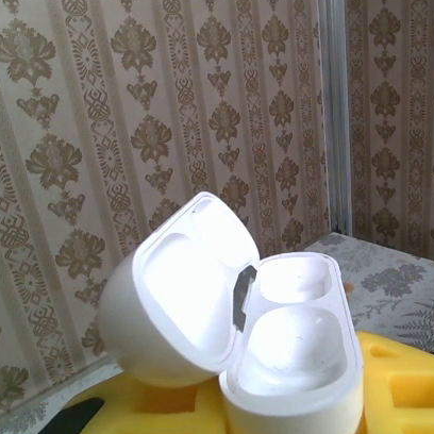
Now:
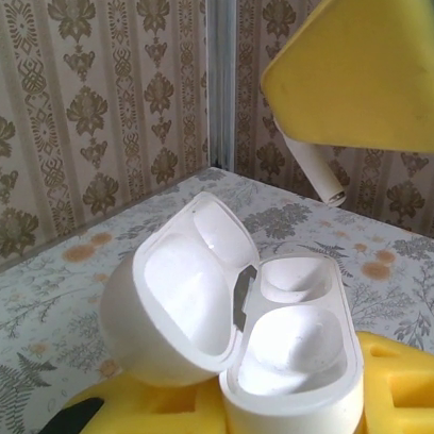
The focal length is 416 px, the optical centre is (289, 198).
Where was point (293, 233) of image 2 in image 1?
[409, 291]
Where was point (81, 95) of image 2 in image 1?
[230, 182]
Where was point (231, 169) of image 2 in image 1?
[350, 234]
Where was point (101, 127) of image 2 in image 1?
[244, 205]
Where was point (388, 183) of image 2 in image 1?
out of view
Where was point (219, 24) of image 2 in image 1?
[334, 111]
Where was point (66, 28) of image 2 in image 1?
[220, 134]
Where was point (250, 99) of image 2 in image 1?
[364, 171]
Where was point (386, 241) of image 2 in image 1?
out of view
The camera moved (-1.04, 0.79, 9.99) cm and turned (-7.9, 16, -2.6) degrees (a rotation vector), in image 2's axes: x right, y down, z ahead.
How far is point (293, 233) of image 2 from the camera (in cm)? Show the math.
Match in image 1: (409, 291)
Lens distortion: small
Without the rotation = (409, 291) rotated by (7.9, -16, 2.6) degrees = (286, 232)
Disparity in x = 286 - 293 = -7 px, too small to triangulate
Estimated depth ≈ 64.8 cm
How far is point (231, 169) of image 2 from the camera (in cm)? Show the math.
Match in image 1: (350, 234)
Lens distortion: small
Without the rotation = (350, 234) rotated by (7.9, -16, 2.6) degrees = (233, 176)
Disparity in y = 176 - 169 = 7 px, too small to triangulate
Estimated depth ≈ 90.6 cm
